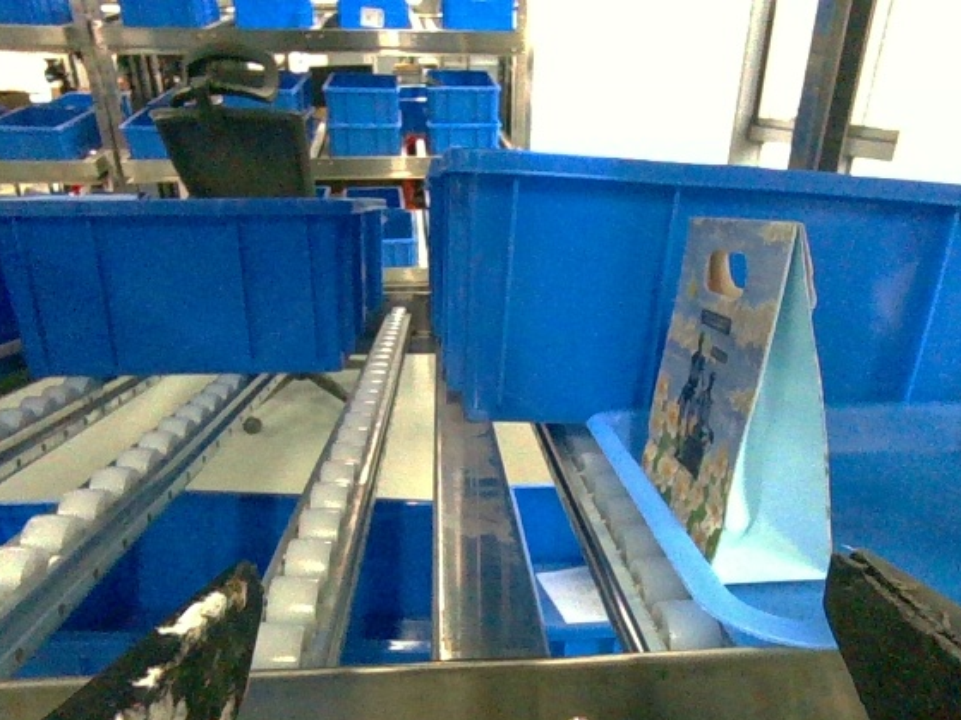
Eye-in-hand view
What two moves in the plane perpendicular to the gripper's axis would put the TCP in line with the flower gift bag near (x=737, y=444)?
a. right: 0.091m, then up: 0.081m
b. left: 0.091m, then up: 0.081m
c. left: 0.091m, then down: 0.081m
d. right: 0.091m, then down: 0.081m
d
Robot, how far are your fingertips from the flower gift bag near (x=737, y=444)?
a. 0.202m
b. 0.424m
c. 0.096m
a
